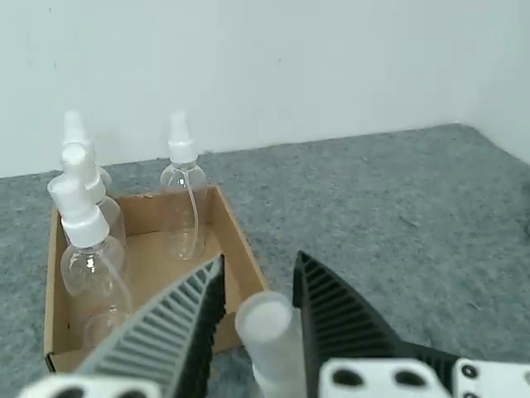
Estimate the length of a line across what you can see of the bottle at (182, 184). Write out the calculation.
Physical size ≈ 4.6 cm
Opposite edges: (161, 186), (207, 183)
Apparent size = √((207 − 161)² + (186 − 183)²) = 46 px
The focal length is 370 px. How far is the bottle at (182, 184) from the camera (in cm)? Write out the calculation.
Distance from the camera = focal length × physical size / apparent size = 370 × 4.6 / 46 = 37.0 cm
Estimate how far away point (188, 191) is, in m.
0.38
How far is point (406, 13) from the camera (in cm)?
58.8
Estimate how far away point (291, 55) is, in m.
0.56
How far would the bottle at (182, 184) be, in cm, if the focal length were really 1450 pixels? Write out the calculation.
Distance from the camera = focal length × physical size / apparent size = 1450 × 4.6 / 46 = 145.0 cm
